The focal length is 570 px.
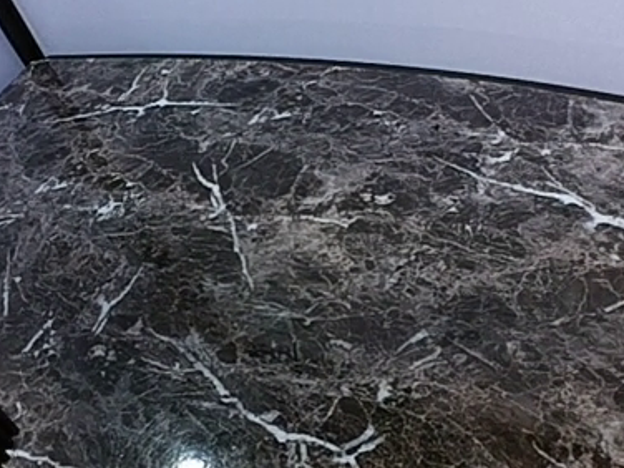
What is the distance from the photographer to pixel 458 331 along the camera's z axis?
1.201 feet

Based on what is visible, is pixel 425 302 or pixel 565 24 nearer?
pixel 425 302

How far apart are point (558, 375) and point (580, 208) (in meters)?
0.141

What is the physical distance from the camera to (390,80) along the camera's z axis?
1.816 feet

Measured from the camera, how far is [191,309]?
42.5 centimetres

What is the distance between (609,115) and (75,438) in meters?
0.516

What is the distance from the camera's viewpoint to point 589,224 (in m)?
0.393

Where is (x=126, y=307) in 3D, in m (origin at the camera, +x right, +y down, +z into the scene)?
(-0.150, 0.060, 0.442)

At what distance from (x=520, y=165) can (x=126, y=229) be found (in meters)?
0.349

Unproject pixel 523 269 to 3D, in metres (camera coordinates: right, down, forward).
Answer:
(0.150, 0.025, 0.383)

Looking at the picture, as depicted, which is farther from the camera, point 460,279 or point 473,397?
point 460,279

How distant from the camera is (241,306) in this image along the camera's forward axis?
0.418 m

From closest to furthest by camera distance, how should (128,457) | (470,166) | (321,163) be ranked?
(128,457) < (470,166) < (321,163)

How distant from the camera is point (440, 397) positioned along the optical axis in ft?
1.112

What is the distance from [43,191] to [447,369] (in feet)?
1.503

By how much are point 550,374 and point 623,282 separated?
0.090 meters

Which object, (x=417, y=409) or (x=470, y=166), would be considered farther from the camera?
(x=470, y=166)

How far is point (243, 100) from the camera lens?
1.928 feet

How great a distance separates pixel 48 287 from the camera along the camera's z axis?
1.561 feet

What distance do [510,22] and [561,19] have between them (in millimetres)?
50

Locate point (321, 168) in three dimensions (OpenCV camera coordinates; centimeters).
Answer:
(0.8, -5.7, 49.3)

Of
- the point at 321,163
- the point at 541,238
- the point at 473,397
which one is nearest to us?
the point at 473,397

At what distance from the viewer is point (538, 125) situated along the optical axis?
46.9 cm
